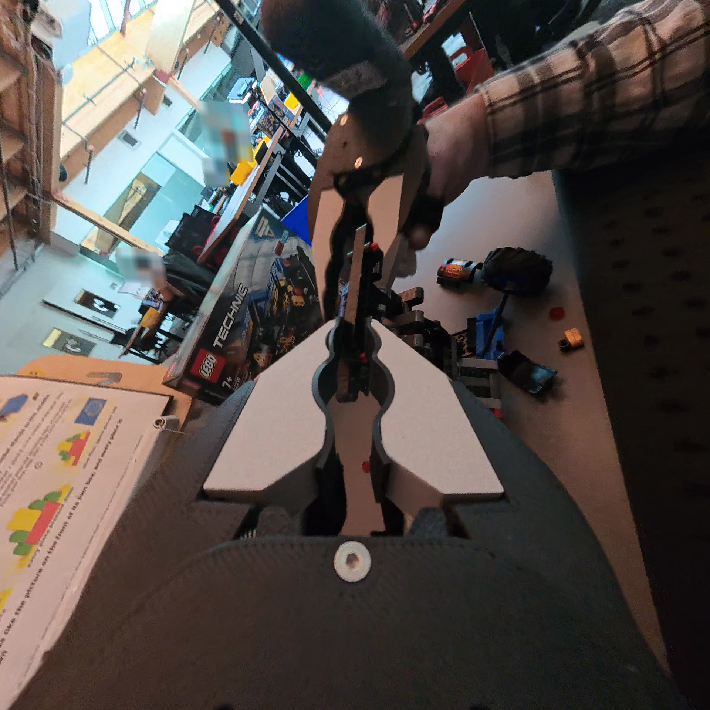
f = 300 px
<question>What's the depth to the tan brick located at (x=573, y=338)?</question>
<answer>I'd say 23 cm.</answer>
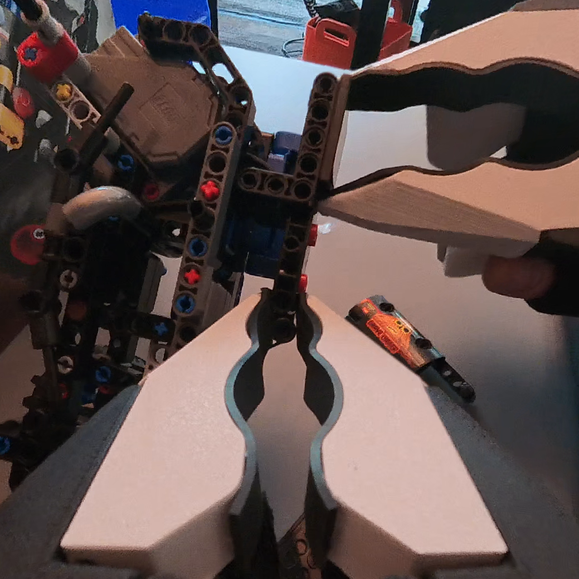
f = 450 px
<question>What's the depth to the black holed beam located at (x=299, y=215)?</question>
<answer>I'd say 14 cm.</answer>
